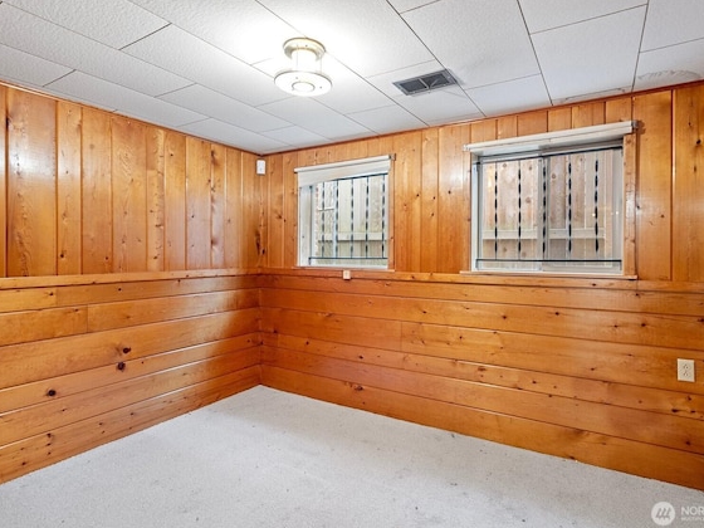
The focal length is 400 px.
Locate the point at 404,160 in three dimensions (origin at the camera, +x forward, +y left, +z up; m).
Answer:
(3.14, -0.41, 0.82)

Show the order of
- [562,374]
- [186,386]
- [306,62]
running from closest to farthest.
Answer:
[306,62]
[562,374]
[186,386]

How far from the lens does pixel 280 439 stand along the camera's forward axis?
279 cm

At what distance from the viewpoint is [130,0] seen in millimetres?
1547

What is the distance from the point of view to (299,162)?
12.2 ft

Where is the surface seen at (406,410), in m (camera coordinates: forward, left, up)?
(3.08, -0.43, -1.13)

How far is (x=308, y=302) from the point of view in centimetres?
364

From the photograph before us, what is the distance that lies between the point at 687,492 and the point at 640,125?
6.77ft

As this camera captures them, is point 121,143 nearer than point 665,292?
No

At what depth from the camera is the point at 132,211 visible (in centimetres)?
291

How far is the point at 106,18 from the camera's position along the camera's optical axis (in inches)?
65.5

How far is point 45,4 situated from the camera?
158 centimetres

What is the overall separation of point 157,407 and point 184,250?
1209mm

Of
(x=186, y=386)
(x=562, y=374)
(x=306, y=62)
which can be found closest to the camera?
(x=306, y=62)

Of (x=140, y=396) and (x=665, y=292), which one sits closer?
(x=665, y=292)

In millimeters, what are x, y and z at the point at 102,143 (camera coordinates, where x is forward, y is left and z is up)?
(2730, 1670, 806)

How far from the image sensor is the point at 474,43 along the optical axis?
1.80 meters

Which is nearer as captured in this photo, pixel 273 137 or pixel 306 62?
pixel 306 62

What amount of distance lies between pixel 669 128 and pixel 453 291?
1.59 meters

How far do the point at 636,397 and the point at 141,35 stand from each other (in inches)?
126

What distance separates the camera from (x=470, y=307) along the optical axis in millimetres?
2826

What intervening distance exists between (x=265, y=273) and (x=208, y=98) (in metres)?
1.79

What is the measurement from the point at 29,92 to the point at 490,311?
3162 mm
